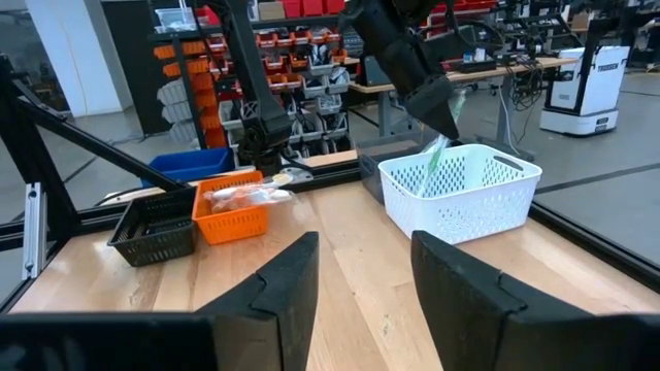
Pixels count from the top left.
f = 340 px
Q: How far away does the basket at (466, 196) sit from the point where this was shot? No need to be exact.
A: approximately 41 cm
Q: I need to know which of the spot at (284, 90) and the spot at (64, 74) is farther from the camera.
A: the spot at (64, 74)
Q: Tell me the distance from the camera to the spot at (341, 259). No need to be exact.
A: approximately 45 cm
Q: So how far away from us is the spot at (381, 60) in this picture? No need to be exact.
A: approximately 41 cm
